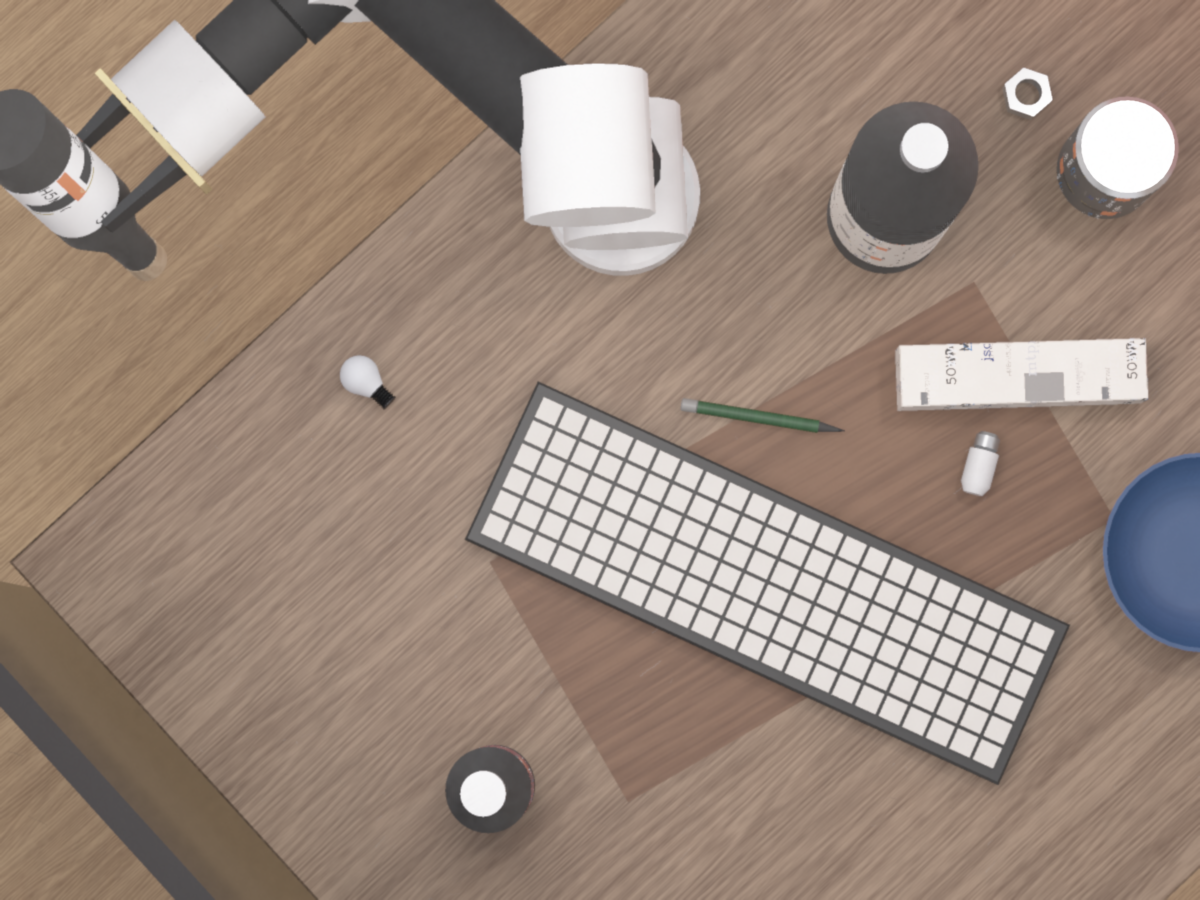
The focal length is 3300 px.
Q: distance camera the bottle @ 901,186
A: 2.20 m
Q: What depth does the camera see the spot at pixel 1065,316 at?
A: 2.47 m
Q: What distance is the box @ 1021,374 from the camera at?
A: 2.43 m
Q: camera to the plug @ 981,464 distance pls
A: 2.44 m
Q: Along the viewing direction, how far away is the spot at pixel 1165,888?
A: 2.43 m
